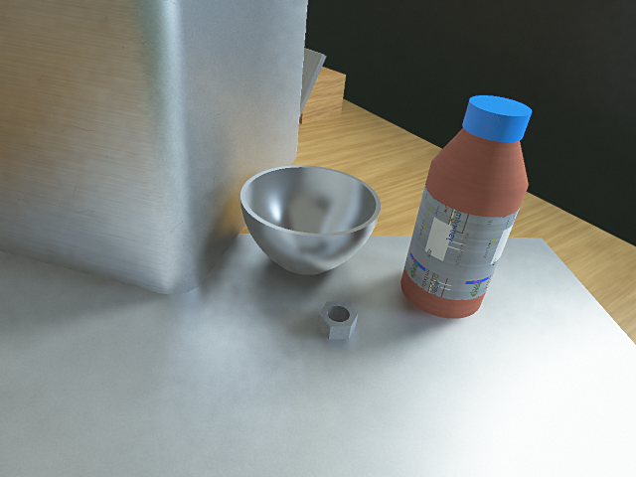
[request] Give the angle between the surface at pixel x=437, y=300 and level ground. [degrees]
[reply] 89
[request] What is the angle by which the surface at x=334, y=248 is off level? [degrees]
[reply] 78
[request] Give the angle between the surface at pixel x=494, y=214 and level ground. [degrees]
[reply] 89
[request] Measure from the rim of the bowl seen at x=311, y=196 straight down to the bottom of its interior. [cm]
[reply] 4.3
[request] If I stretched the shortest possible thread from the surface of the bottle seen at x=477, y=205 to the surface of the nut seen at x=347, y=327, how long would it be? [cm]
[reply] 4.3
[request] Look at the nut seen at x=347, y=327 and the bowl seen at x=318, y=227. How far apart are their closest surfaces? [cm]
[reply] 2.3
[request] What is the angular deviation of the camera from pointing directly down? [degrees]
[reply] 55
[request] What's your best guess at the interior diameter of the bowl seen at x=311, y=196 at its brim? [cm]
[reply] 8.1
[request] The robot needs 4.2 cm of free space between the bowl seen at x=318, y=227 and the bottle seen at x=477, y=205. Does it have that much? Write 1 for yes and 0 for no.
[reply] 0
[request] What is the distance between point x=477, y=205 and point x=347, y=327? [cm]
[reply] 9.3
